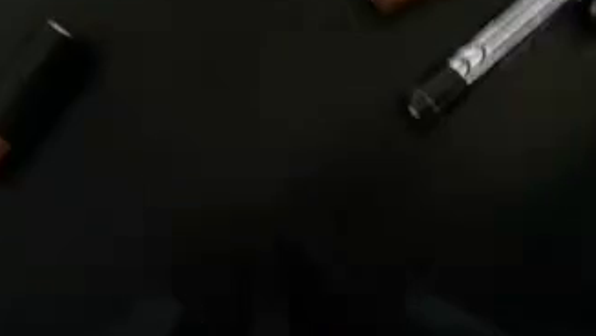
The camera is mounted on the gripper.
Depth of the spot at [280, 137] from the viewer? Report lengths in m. 0.147 metres
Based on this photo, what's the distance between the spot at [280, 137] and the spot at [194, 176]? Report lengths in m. 0.024 metres
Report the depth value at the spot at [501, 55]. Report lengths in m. 0.135 metres
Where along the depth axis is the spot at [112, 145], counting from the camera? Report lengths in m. 0.152 metres
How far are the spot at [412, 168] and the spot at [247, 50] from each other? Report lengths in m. 0.049 metres
